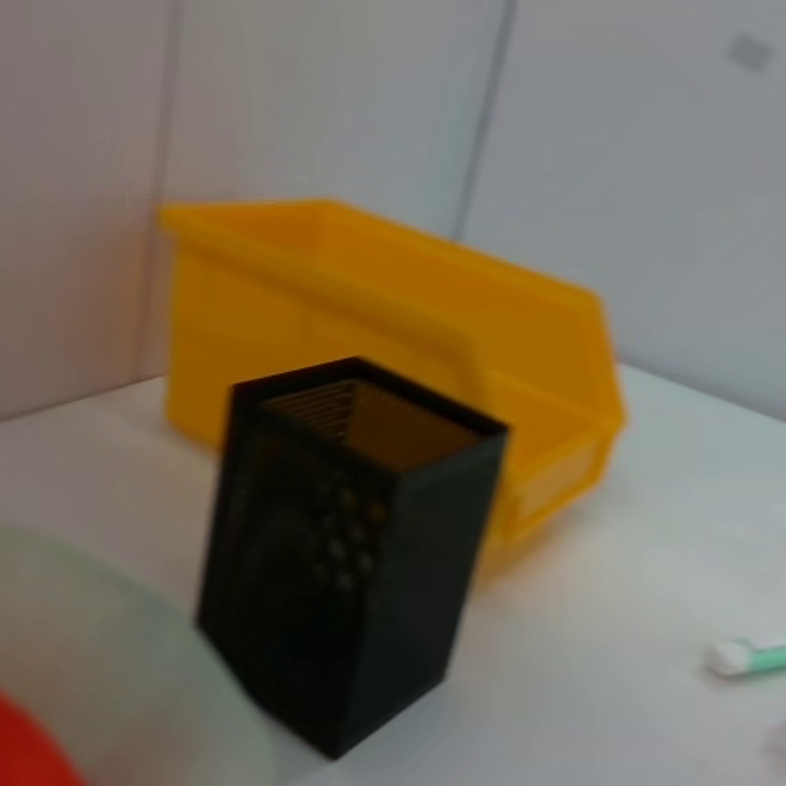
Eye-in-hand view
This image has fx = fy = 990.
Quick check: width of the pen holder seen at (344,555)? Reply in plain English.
For the pen holder seen at (344,555), the width is 9.6 centimetres.
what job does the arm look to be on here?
unclear, maybe tabletop tidying or sorting
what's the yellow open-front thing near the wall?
a plastic storage bin
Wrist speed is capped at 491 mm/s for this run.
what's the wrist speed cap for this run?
491 mm/s
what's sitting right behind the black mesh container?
a yellow plastic bin
